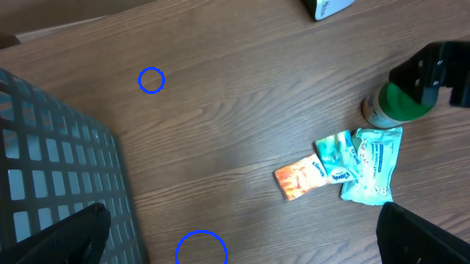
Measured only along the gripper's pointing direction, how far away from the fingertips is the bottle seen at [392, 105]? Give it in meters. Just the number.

0.240

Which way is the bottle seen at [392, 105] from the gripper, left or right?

right

